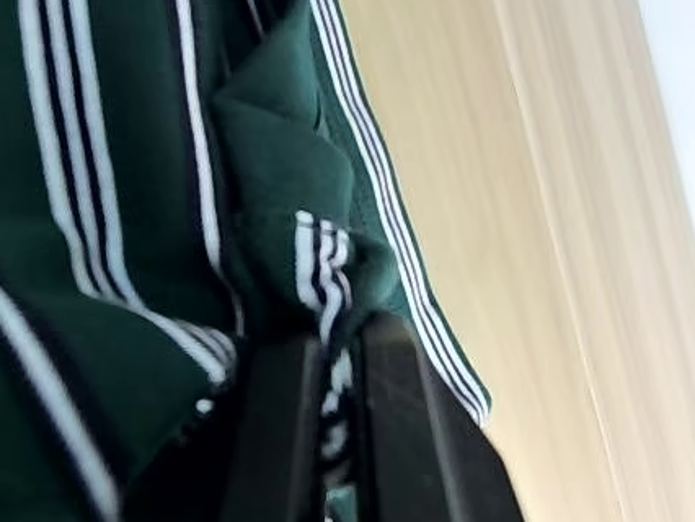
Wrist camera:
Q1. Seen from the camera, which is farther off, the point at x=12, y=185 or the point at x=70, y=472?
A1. The point at x=12, y=185.

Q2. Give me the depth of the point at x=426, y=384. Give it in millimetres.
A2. 67 mm.

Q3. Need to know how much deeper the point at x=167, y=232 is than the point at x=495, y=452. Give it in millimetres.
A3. 33 mm.

